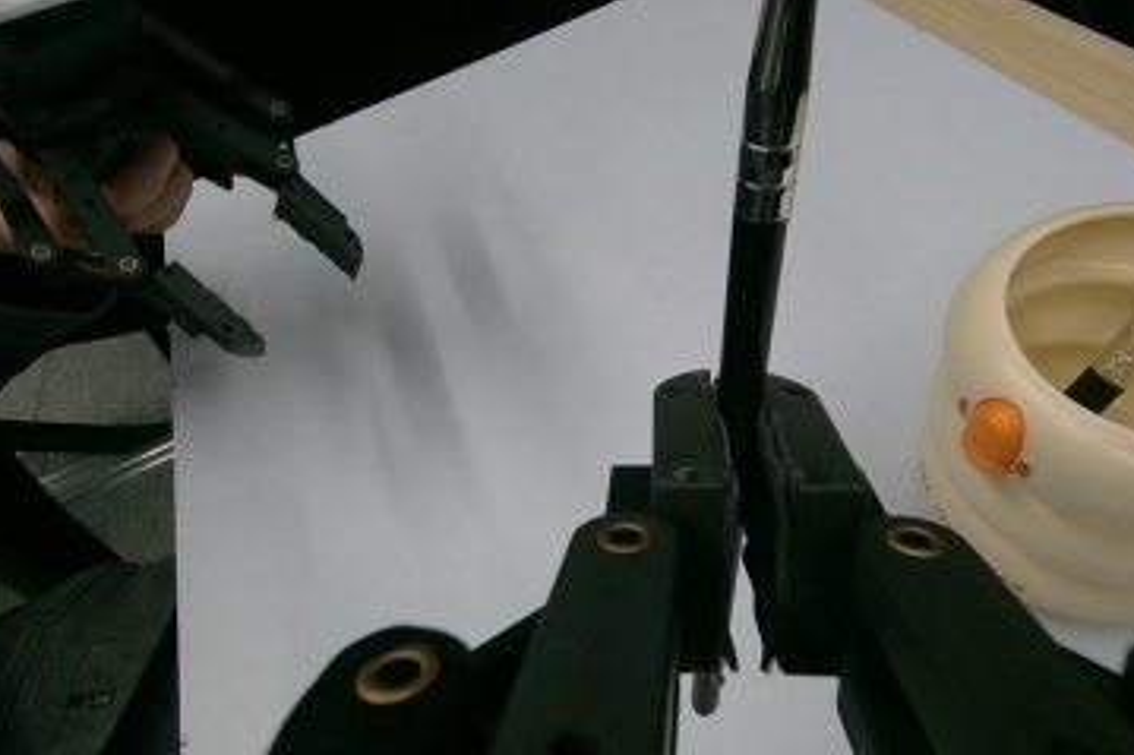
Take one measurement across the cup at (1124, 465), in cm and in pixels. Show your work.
Physical size ≈ 12.4 cm
Edges: (1124, 206), (1124, 620)
Size in pixels = 620 − 206 = 414 px
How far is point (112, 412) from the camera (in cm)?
129.6
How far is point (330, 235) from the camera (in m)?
0.275
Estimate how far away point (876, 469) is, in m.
0.269
